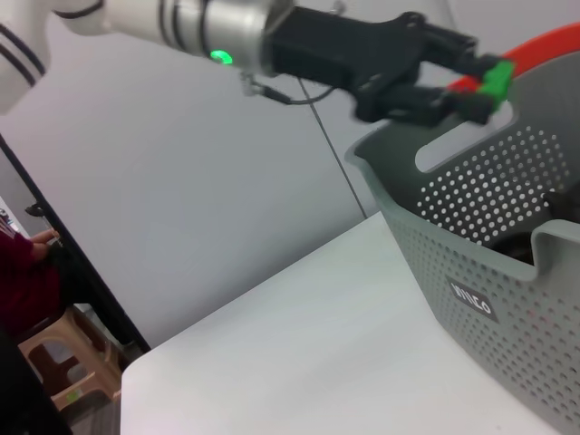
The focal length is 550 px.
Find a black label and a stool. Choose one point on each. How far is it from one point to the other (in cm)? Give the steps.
Black label: at (472, 298), depth ≈ 36.7 cm
Stool: at (69, 328), depth ≈ 214.2 cm
Difference in the image plane ≈ 105.7 cm
Depth difference = 214.2 - 36.7 = 177.5 cm
Straight-line distance = √(difference in the image plane² + depth difference²) = √(105.7² + 177.5²) = 206.6 cm
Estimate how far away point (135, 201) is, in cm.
76.9
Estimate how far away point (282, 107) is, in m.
0.773
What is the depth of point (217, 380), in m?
0.636
